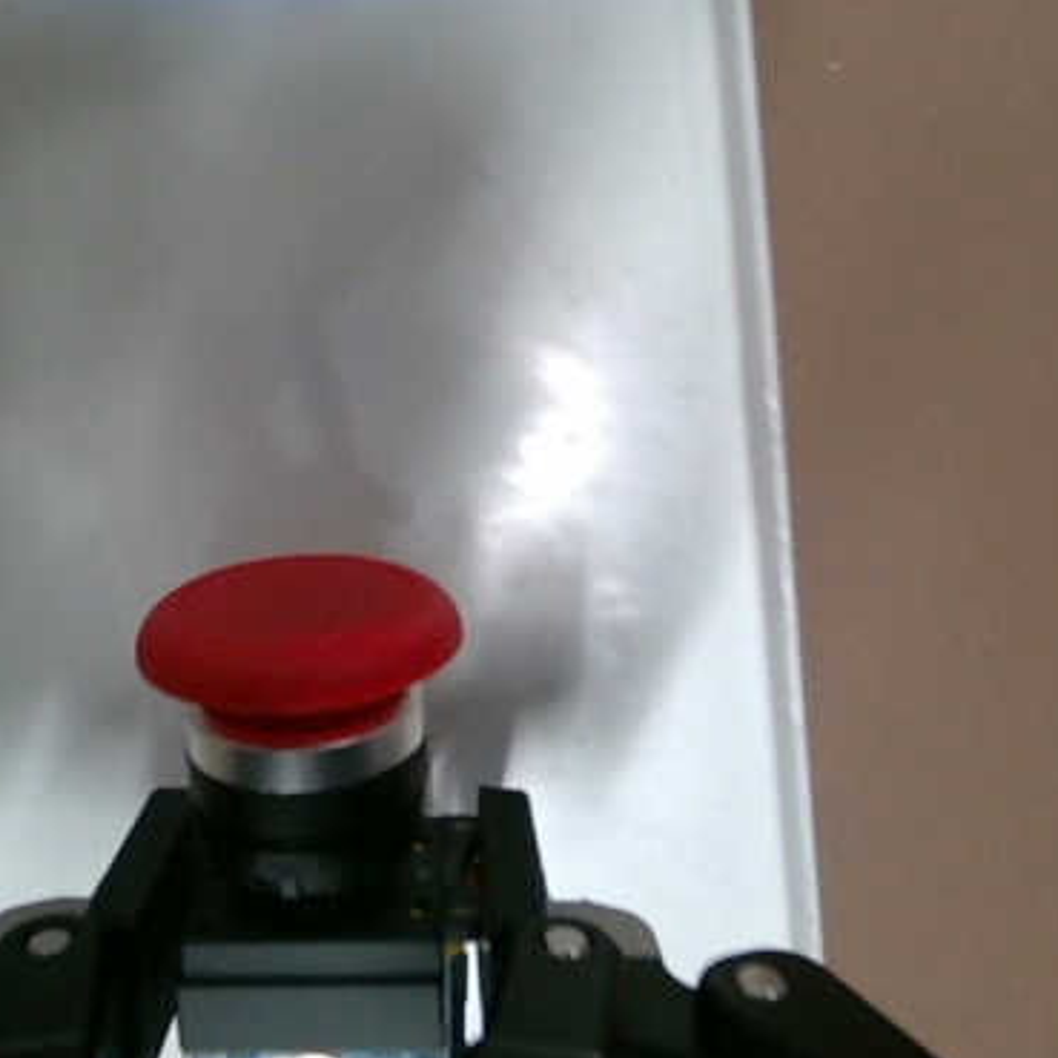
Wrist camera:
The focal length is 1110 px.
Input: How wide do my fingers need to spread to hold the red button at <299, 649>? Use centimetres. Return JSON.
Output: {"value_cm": 3.8}
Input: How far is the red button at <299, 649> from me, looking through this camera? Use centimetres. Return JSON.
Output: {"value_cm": 12.8}
